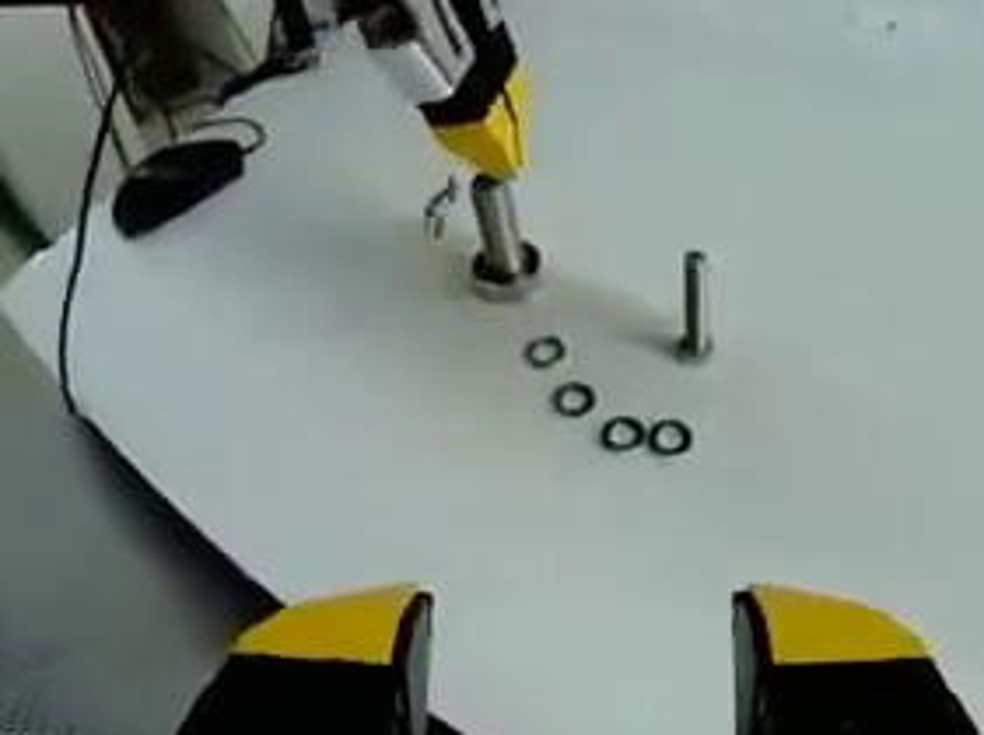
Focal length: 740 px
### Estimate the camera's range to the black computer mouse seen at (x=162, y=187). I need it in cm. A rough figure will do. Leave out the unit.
49

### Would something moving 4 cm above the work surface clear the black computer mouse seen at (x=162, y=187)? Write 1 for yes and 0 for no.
1

